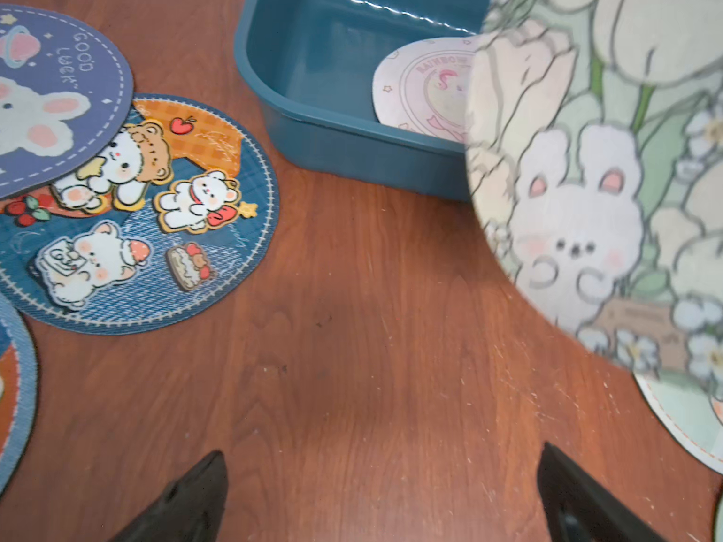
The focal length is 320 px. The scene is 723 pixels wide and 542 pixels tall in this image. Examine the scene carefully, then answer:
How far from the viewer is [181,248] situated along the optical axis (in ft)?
0.73

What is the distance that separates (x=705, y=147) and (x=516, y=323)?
15.4 cm

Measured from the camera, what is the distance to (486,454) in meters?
0.20

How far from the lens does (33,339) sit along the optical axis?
0.641ft

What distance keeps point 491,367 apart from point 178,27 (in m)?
0.38

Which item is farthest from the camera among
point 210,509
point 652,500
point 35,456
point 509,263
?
point 652,500

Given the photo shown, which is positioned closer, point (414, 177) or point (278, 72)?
point (414, 177)

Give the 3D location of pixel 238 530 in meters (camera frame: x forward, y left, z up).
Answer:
(0.172, 0.065, -0.129)

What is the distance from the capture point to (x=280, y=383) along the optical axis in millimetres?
201

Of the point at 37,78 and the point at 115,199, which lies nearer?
the point at 115,199

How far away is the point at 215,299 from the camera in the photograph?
0.21 metres

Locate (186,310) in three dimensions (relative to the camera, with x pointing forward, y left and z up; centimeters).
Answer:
(20.9, 10.9, -2.4)

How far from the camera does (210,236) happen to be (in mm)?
230

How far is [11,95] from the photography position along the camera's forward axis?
24.9 cm

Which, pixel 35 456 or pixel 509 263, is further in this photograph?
pixel 35 456

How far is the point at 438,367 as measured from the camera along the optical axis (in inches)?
8.52

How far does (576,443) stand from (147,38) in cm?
45.5

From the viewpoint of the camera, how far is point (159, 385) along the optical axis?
19.4 cm

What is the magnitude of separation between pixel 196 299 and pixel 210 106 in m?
0.16

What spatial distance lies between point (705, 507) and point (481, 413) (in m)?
0.18

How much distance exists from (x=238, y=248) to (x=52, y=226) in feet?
0.37

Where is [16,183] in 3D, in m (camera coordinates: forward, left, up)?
(0.224, 0.222, 0.053)

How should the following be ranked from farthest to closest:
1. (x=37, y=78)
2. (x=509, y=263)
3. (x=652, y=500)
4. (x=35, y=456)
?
(x=37, y=78), (x=652, y=500), (x=35, y=456), (x=509, y=263)
